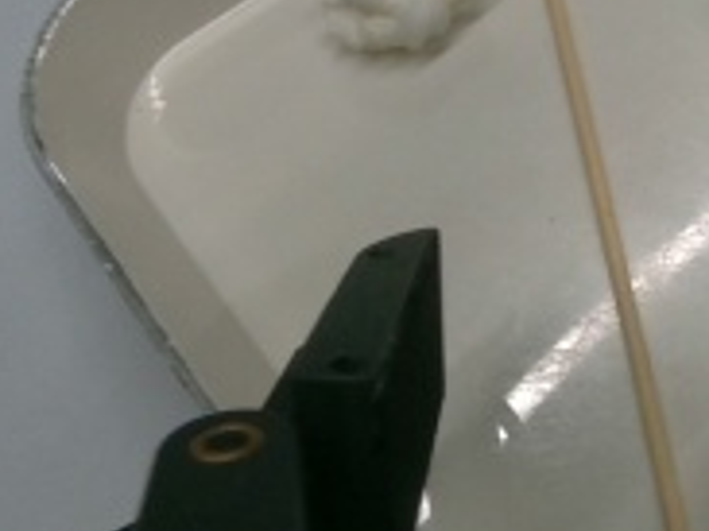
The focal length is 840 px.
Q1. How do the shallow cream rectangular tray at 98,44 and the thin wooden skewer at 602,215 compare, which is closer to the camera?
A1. That would be the thin wooden skewer.

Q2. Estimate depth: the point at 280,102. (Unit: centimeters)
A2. It's 15.4 centimeters away.

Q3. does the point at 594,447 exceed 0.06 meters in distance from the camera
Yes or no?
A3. Yes.

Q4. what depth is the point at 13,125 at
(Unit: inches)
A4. Roughly 6.6 inches from the viewpoint.

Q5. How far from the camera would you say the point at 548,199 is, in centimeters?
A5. I'd estimate 13.5 centimeters.

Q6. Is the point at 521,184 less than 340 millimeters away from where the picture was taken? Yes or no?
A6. Yes.

